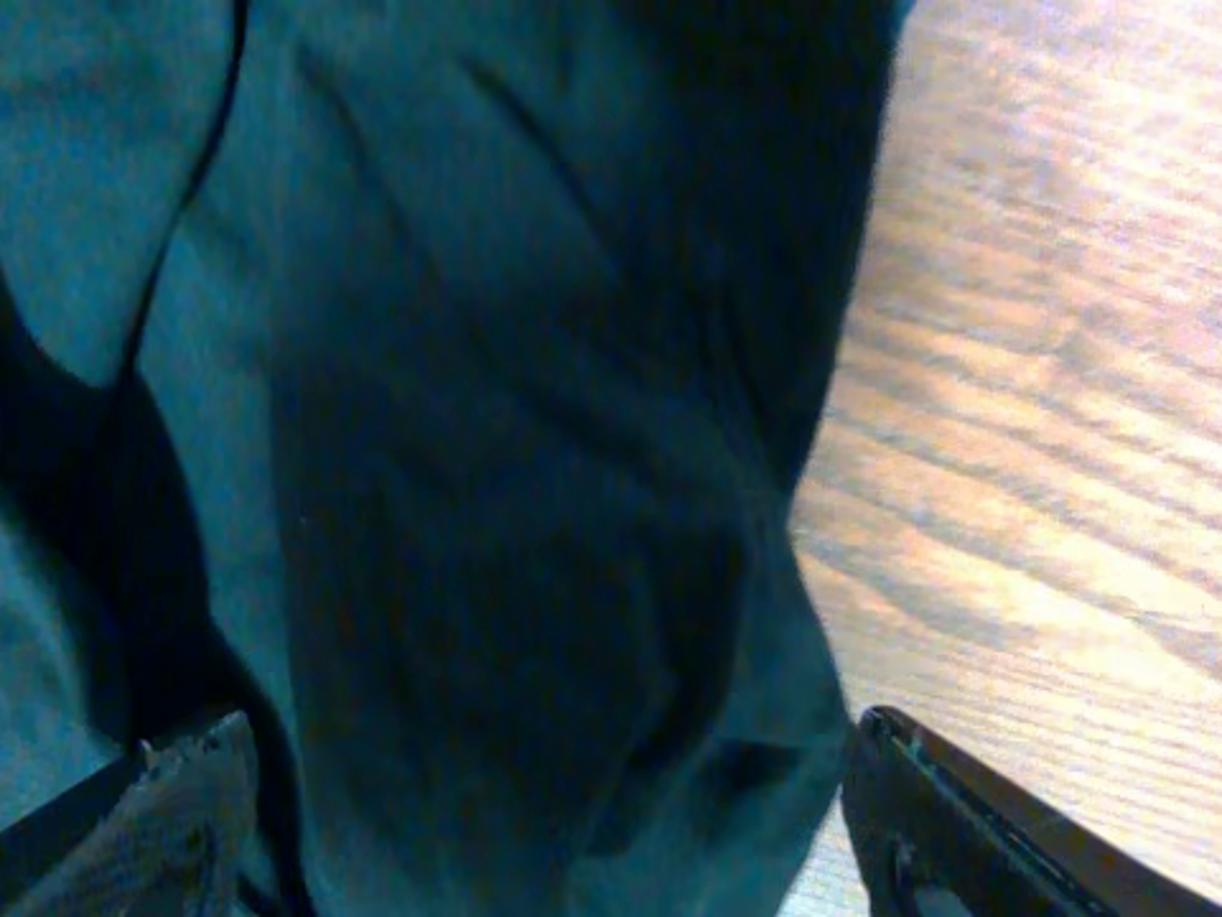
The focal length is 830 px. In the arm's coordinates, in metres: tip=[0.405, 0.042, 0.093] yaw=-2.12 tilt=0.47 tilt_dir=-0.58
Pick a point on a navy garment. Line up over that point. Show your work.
Navy garment: pixel (291, 309)
Going straight down, the gripper lands at: (544, 643)
Gap right in the image ≈ -0.047 m
Gap up in the image ≈ 0.062 m
Image right, in the arm's axes = (cos(yaw), sin(yaw)) = (cos(-2.12), sin(-2.12)) = (-0.522, -0.853)
Image up, in the arm's axes = (-sin(yaw), cos(yaw)) = (0.853, -0.522)
Move = gap right × image right + gap up × image up = -0.047 × (-0.522, -0.853) + 0.062 × (0.853, -0.522) = (0.077, 0.008) m
New position = tip + move = (0.405, 0.042) + (0.077, 0.008) = (0.482, 0.050) m
Length of the move = √(0.077² + 0.008²) = 0.077 m
Already lined up (within 0.02 m)? 0.077 ≥ 0.02, so no
